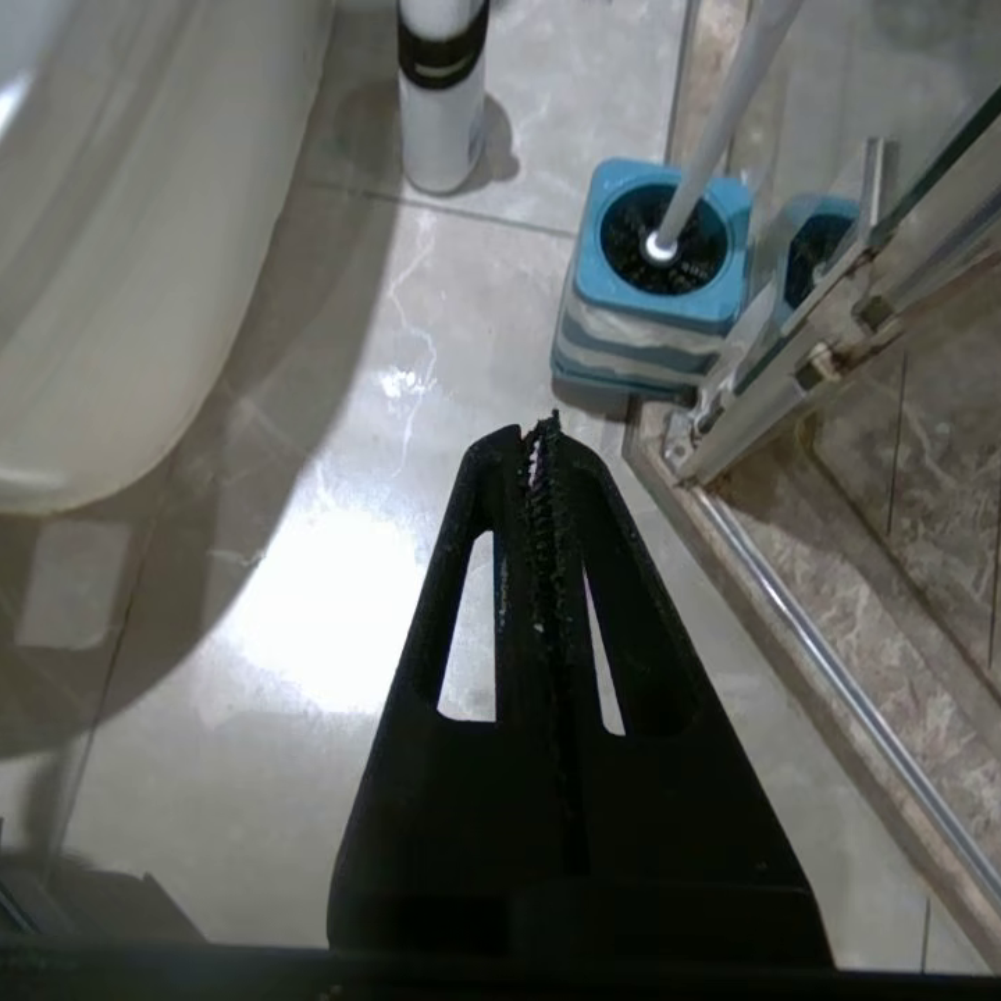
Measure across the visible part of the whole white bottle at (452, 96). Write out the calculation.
Real span: about 5.8 cm
Edges: (399, 96), (484, 96)
Span in pixels = 484 - 399 = 85 px
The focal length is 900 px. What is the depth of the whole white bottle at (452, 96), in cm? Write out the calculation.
Distance from the camera = focal length * real span / span in pixels = 900 * 5.8 / 85 = 61.4 cm
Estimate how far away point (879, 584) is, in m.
0.605
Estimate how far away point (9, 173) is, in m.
0.309
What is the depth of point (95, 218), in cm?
40.8
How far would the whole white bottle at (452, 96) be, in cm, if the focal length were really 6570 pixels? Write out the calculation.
Distance from the camera = focal length * real span / span in pixels = 6570 * 5.8 / 85 = 448.3 cm
